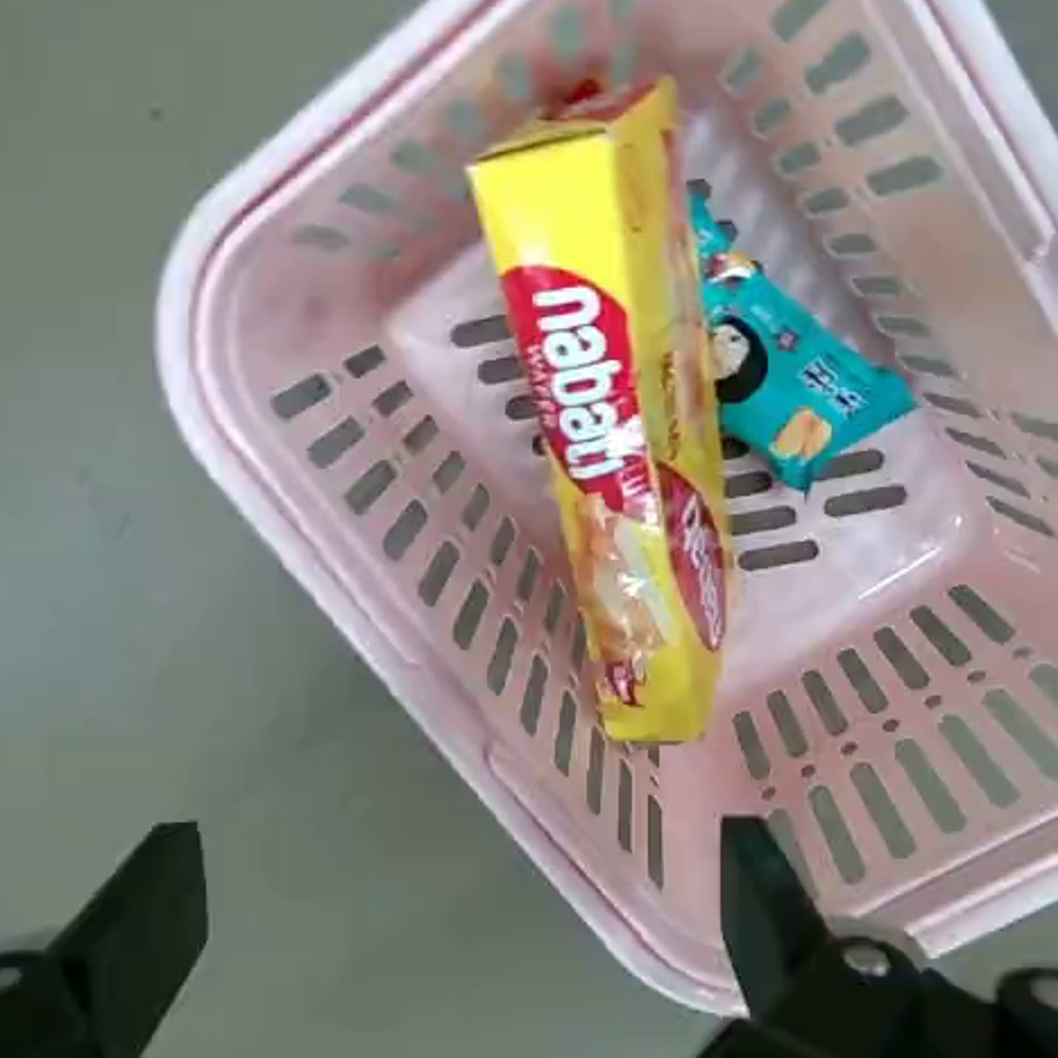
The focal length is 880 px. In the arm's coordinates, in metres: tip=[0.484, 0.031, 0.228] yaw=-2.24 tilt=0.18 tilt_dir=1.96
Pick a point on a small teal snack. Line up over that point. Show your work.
Small teal snack: pixel (798, 395)
Going straight down, the gripper lands at: (544, 505)
Error right in the picture ≈ 0.094 m
Error up in the picture ≈ 0.052 m
Picture right, in the arm's axes = (cos(yaw), sin(yaw)) = (cos(-2.24), sin(-2.24)) = (-0.620, -0.784)
Picture up, in the arm's axes = (-sin(yaw), cos(yaw)) = (0.784, -0.620)
Move = error right × picture right + error up × picture up = 0.094 × (-0.620, -0.784) + 0.052 × (0.784, -0.620) = (-0.018, -0.106) m
Goal = tip + move = (0.484, 0.031) + (-0.018, -0.106) = (0.466, -0.075) m
Length of the move = √((-0.018)² + (-0.106)²) = 0.108 m
Lined up already (within 0.02 m)? 0.108 ≥ 0.02, so no
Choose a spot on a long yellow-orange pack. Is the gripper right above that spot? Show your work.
Long yellow-orange pack: pixel (583, 195)
Going straight down, the gripper lands at: (544, 505)
Error right in the picture ≈ 0.018 m
Error up in the picture ≈ 0.113 m
Picture right, in the arm's axes = (cos(yaw), sin(yaw)) = (cos(-2.24), sin(-2.24)) = (-0.620, -0.784)
Picture up, in the arm's axes = (-sin(yaw), cos(yaw)) = (0.784, -0.620)
Move = error right × picture right + error up × picture up = 0.018 × (-0.620, -0.784) + 0.113 × (0.784, -0.620) = (0.077, -0.084) m
Goal = tip + move = (0.484, 0.031) + (0.077, -0.084) = (0.561, -0.053) m
Length of the move = √(0.077² + (-0.084)²) = 0.114 m
Lined up (within 0.02 m)? 0.114 ≥ 0.02, so no
